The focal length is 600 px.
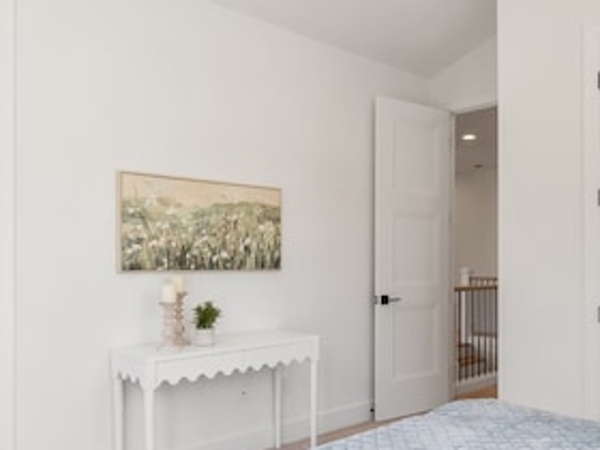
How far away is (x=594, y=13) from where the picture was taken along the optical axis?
3.02m

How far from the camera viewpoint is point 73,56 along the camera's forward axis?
3191mm

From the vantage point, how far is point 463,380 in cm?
553

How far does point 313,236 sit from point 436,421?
89.9 inches

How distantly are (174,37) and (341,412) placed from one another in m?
2.61

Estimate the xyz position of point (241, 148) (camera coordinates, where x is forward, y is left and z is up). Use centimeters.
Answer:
(378, 33, 45)

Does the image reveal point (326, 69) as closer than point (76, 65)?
No

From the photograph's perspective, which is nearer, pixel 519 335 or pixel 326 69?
pixel 519 335

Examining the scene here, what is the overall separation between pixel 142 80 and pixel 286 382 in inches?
78.7

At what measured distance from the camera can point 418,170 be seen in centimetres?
456

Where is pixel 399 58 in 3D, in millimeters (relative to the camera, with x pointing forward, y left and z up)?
(4543, -774, 1234)

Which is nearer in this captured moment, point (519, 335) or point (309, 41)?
point (519, 335)

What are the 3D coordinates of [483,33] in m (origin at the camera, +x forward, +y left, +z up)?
(4.35, -1.36, 1.39)

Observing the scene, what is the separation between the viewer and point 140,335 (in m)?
3.31

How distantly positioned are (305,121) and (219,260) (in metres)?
1.15

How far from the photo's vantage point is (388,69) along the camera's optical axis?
461 centimetres

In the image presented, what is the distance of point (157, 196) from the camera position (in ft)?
11.1

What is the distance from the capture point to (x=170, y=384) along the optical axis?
332cm

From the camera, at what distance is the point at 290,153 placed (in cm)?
401

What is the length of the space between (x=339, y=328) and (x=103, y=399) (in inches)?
64.7

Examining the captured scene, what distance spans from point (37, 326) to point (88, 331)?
0.79 feet
